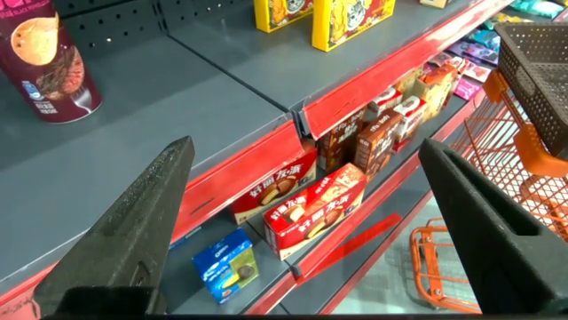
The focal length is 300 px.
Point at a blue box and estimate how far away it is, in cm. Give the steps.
Position in the image: (225, 262)
Opposite edges: (204, 282), (252, 251)
Size in the image = √((252 − 204)² + (282 − 251)²) = 57 px
True size ≈ 9.1 cm
Distance from the camera = focal length × true size ÷ size in the image = 300 × 9.1 ÷ 57 = 47.9 cm
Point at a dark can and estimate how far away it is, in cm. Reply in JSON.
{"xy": [42, 66], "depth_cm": 26.2}
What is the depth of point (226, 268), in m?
0.49
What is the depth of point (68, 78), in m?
0.28
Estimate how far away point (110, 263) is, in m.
0.07
